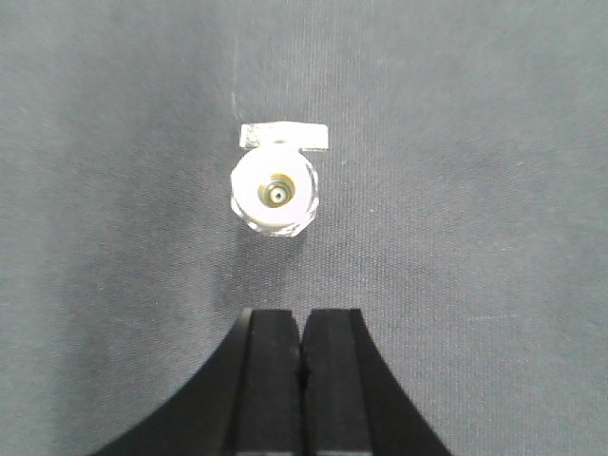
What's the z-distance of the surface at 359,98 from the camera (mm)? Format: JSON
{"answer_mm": 305}
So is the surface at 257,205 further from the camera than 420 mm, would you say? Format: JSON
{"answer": false}
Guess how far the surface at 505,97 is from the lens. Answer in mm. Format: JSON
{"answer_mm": 300}
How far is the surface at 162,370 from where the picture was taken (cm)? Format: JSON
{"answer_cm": 28.4}
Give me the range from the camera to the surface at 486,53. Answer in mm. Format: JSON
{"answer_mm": 303}
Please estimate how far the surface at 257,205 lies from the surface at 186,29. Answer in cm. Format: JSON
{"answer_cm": 15.5}
